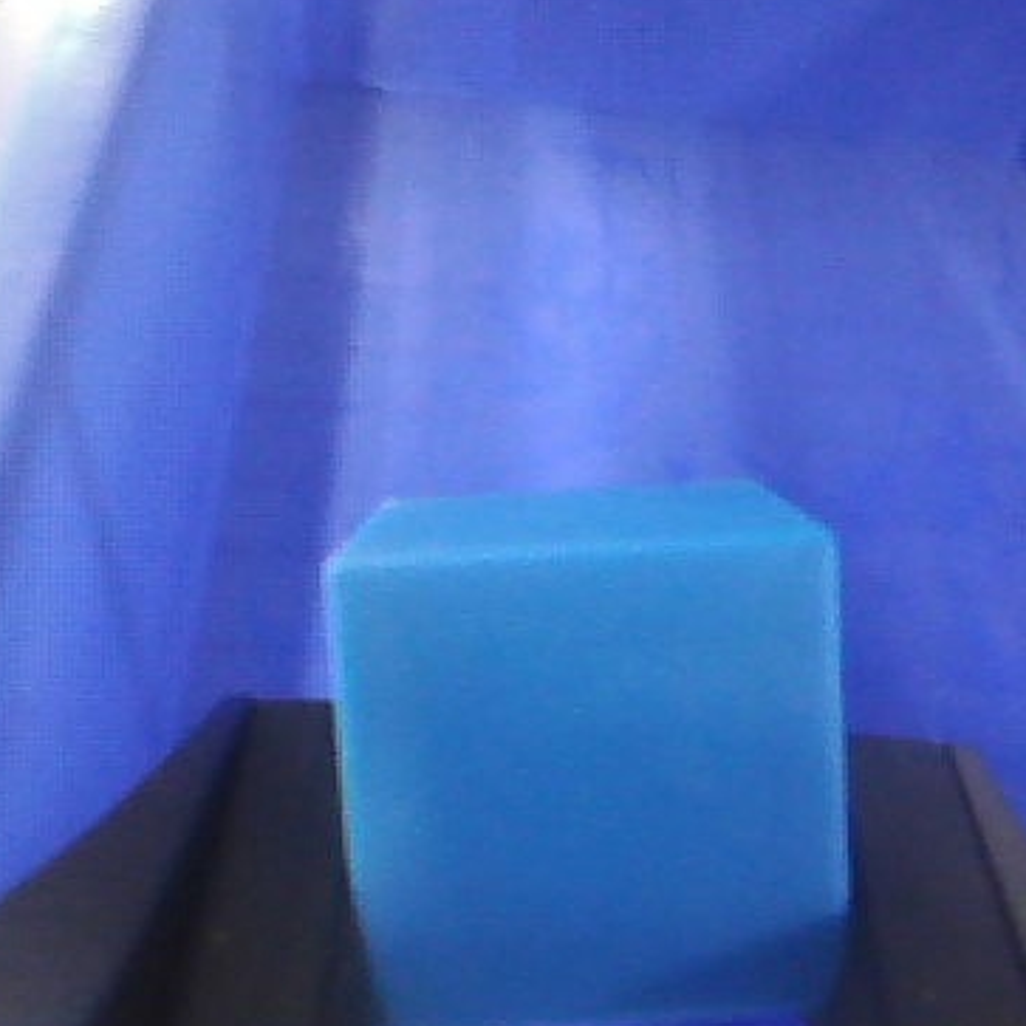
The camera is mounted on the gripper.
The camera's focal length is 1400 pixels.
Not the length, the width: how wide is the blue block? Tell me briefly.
Just about 3.4 cm.
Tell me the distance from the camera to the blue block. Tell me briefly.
9.3 cm.
